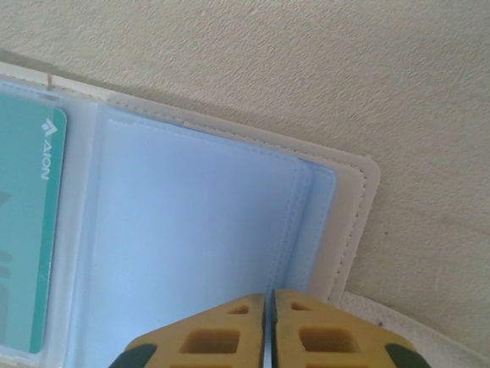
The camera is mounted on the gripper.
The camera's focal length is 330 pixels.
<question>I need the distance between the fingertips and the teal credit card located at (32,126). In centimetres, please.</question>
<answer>9.1cm</answer>
